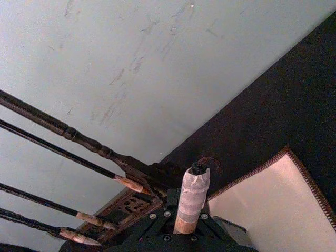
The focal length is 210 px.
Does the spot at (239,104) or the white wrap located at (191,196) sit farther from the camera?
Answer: Farther: the spot at (239,104)
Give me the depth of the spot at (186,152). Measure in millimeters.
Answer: It's roughly 405 mm from the lens.
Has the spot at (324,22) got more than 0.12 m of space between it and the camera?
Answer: Yes
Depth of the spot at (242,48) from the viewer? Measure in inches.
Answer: 12.5 in.
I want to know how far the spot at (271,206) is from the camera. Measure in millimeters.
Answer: About 213 mm from the camera.
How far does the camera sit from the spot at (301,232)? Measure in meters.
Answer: Looks like 0.181 m.
